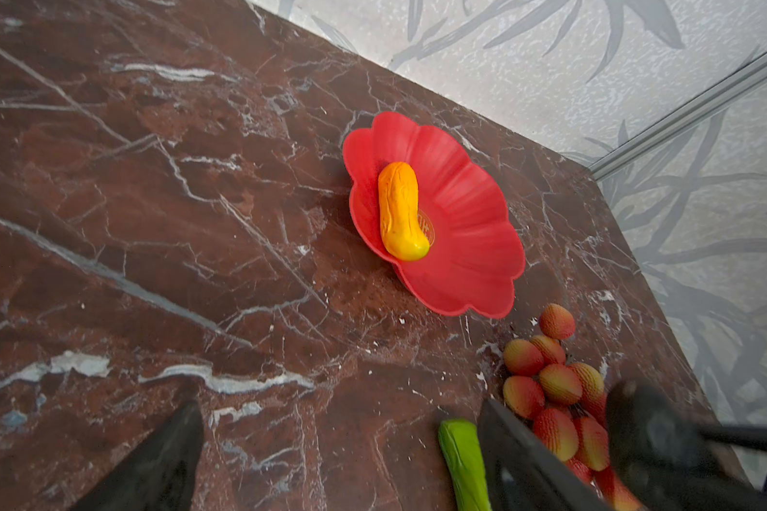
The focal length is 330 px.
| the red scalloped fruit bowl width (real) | 0.246 m |
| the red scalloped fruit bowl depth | 0.407 m |
